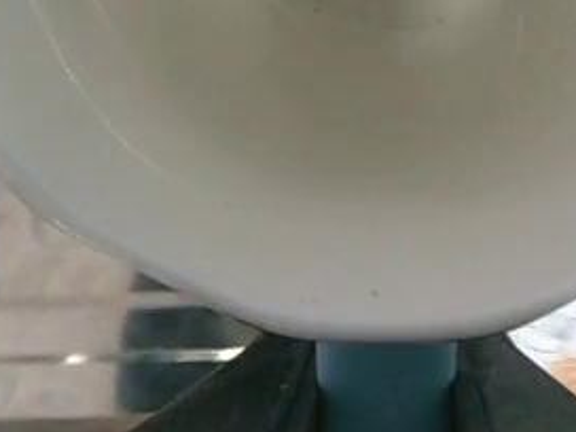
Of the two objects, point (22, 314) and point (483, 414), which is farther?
point (22, 314)

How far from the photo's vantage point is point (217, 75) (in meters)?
0.10

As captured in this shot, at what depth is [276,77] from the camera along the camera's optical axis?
0.329 feet

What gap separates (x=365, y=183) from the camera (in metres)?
0.09

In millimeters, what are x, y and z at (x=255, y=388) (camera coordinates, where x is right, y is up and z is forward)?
(-3, -19, 102)

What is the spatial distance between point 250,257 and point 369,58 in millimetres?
32

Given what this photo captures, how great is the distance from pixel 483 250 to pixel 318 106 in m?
0.03

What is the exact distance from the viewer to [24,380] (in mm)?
384

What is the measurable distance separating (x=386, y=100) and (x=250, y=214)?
0.02m

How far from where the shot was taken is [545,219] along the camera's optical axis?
0.271 ft

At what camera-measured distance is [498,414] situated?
0.09m

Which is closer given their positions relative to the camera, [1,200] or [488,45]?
[488,45]

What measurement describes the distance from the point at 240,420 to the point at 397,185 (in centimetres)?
2.8

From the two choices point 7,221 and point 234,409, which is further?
point 7,221

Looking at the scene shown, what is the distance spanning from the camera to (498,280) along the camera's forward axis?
82mm

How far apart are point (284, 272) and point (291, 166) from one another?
0.01 meters

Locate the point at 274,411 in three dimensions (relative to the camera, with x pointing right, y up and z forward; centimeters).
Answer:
(-0.1, -2.0, 9.4)

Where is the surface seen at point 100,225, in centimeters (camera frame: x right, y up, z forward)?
(-1.6, -0.1, 8.3)

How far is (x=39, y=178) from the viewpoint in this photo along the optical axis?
8.2 cm

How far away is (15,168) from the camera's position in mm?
82
